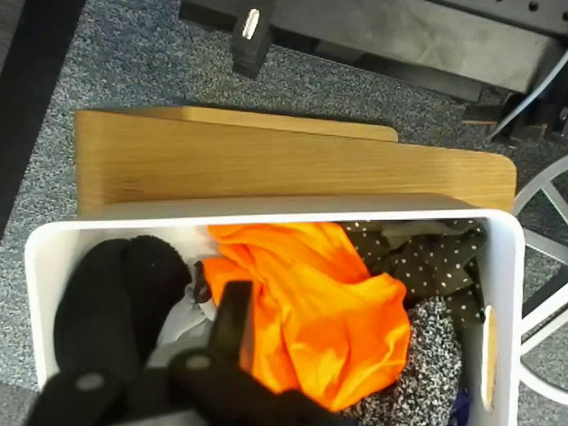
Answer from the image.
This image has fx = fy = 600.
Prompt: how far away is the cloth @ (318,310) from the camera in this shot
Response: 22.1 in

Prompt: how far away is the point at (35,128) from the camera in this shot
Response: 48.8 in

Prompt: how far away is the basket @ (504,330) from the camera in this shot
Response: 19.3 in

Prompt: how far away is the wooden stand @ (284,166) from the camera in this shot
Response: 23.9 in

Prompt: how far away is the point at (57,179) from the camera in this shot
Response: 50.7 in

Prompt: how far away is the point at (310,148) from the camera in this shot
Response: 23.9 in

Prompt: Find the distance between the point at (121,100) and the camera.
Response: 49.5 in

